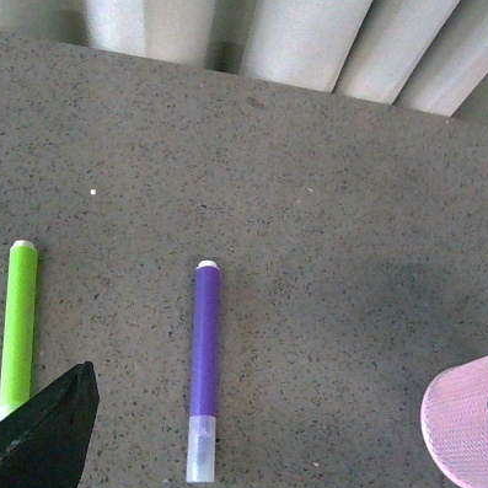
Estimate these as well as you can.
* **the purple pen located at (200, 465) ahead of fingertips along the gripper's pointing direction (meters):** 0.10
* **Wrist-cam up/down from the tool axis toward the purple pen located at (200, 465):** down
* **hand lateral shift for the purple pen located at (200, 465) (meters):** left by 0.03
